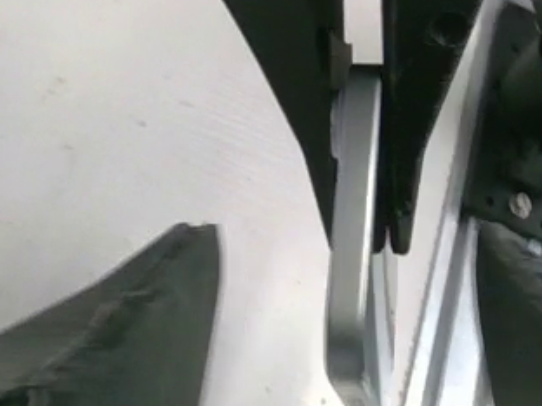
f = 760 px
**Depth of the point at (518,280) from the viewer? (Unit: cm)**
10.9

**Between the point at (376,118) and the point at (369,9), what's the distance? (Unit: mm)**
374

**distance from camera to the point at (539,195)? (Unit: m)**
0.482

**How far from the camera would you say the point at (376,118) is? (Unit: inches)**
6.5

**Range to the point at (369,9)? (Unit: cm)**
51.7

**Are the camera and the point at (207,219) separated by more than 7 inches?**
Yes

